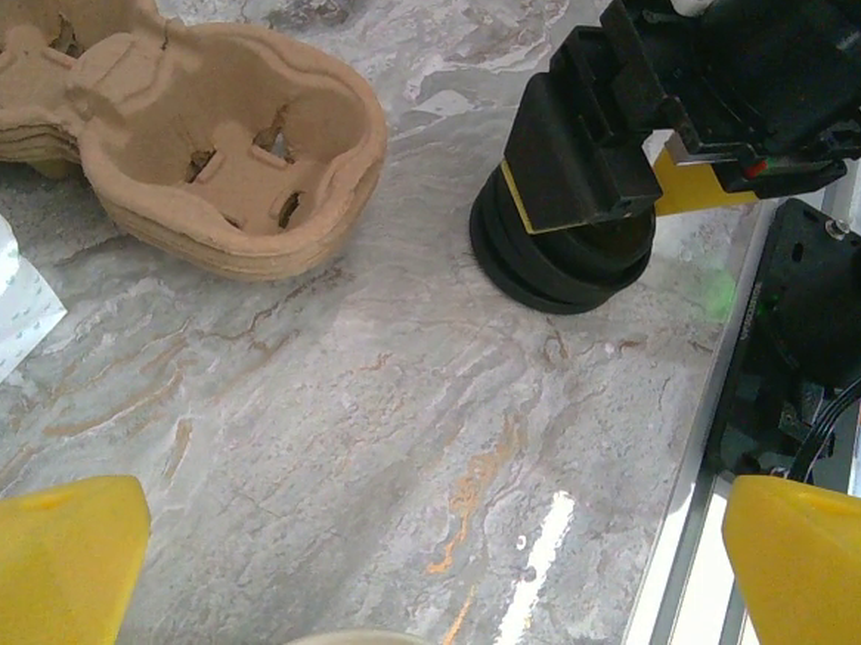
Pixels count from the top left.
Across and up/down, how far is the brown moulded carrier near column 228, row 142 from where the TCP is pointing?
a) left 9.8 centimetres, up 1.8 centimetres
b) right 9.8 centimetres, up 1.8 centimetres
a)
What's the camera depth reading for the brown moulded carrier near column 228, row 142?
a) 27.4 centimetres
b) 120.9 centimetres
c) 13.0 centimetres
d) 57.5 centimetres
a)
